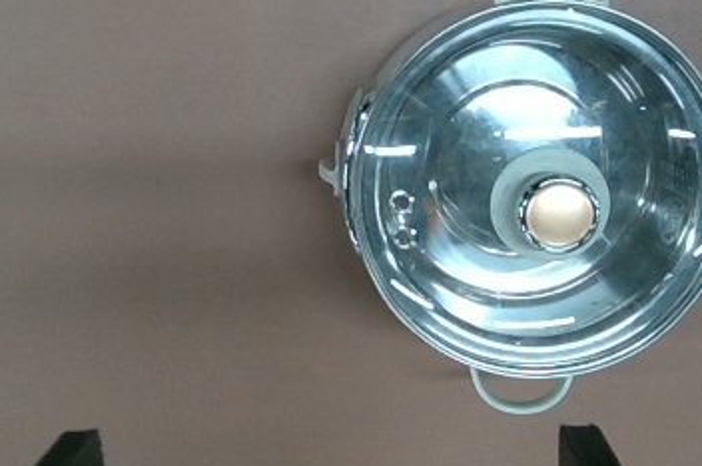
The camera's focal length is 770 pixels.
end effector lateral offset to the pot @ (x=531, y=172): Right 98 mm.
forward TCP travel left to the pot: 282 mm.
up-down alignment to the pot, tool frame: Up 20 mm.
